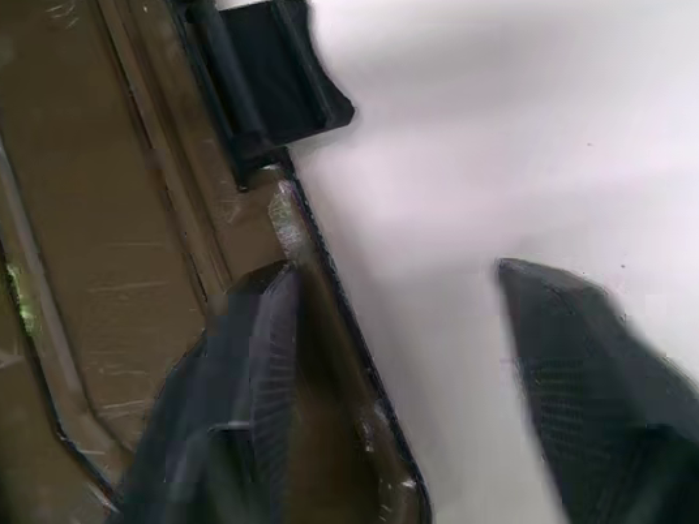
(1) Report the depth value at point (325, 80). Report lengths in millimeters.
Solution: 107 mm
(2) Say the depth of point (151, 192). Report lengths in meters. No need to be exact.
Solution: 0.10 m
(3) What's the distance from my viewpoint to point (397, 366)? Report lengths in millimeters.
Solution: 103 mm
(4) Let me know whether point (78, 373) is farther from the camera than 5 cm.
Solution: Yes
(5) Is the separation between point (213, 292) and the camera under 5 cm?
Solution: No
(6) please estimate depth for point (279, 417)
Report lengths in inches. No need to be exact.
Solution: 3 in
